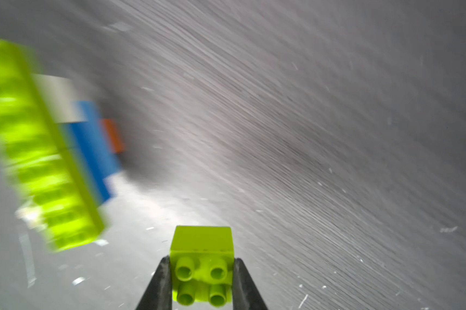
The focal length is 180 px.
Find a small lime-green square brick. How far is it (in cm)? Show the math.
Position in the image: (202, 247)
Edges: (171, 265), (232, 267)
Size in the image = sqrt((232 - 171)^2 + (267 - 265)^2) = 61 px
True size ≈ 2.9 cm
Depth = focal length * true size / size in the image = 180 * 2.9 / 61 = 8.6 cm
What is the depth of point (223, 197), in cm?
18.4
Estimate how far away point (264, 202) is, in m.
0.178
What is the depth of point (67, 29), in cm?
18.9
